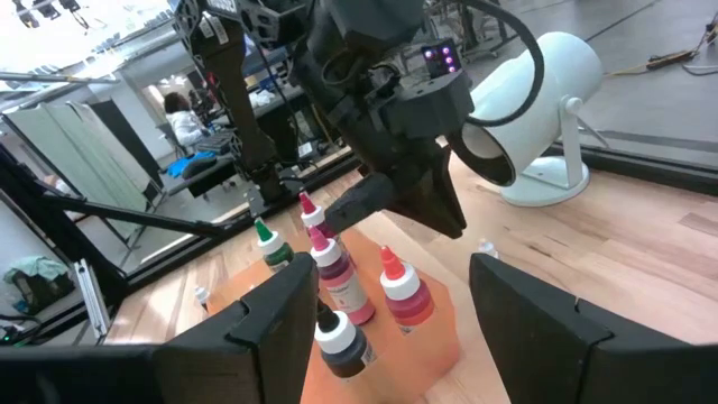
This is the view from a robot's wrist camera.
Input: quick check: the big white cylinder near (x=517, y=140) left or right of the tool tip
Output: The answer is right.
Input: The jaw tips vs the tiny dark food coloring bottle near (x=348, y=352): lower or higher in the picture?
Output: The jaw tips are higher in the picture.
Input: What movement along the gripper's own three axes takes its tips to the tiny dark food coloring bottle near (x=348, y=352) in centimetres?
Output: The move is 1.9 cm to the left, 12.6 cm down and 10.2 cm forward.
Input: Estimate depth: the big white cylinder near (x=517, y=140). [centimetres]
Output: 35.6 cm.
